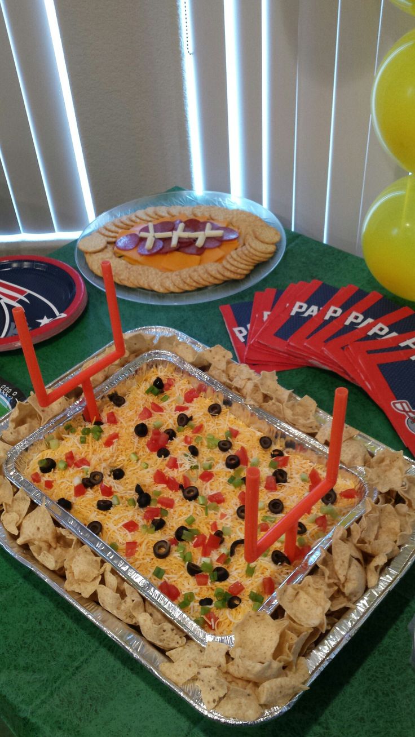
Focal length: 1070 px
Would you mind estimating how wide the disposable foil pan at pixel (239, 413) is?
255 mm
If you stretched a string from the disposable foil pan at pixel (239, 413) straight to the tortilla chip at pixel (257, 636), how long would it be?
323 mm
What is the true length of the disposable foil pan at pixel (239, 413), not its size in pixels?
381 mm
How far away from the viewer does the disposable foil pan at pixel (239, 413) sit?
1191 mm
the tortilla chip at pixel (257, 636) broader than 100 mm
no
